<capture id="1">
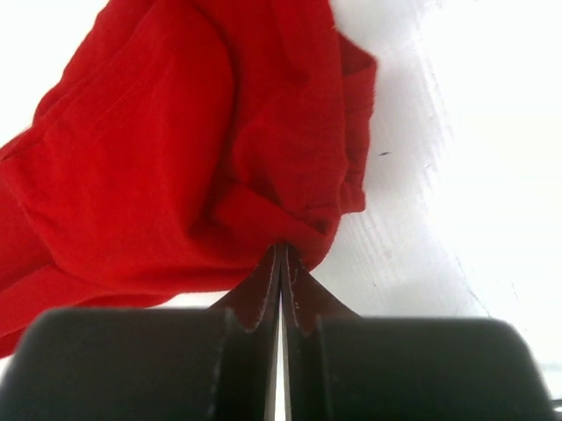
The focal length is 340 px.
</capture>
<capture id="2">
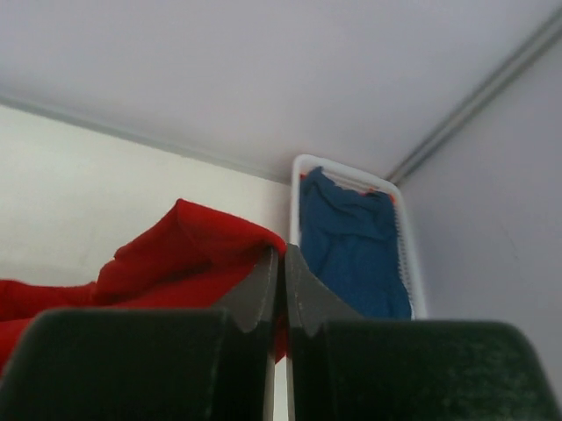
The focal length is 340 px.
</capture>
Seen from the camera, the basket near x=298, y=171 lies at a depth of 668 mm.
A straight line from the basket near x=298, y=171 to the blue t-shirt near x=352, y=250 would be 182 mm long.
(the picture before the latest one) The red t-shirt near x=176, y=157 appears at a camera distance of 161 mm.
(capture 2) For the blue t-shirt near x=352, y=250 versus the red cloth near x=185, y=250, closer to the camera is the red cloth.
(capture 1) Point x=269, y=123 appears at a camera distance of 161 mm.
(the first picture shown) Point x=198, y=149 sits 162 mm from the camera.
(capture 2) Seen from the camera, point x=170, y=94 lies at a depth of 625 mm.
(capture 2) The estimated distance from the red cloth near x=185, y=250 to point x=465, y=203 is 565 mm.
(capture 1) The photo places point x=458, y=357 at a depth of 31 mm.
